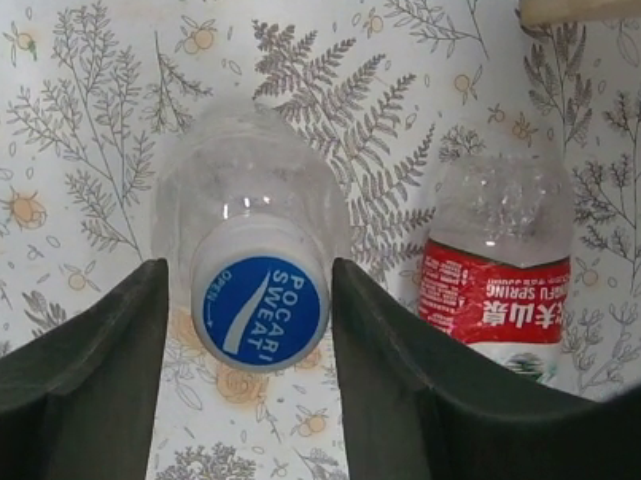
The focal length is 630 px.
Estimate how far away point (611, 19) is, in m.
0.303
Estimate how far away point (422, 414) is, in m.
0.069
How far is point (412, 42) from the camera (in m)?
0.330
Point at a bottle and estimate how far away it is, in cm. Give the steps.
Pixel: (500, 240)
Endpoints: (424, 250), (569, 271)
Apparent span = √((569 − 424)² + (271 − 250)²) = 147 px
Actual span ≈ 7.0 cm
Distance = focal length × actual span ÷ apparent span = 630 × 7.0 ÷ 147 = 30.0 cm
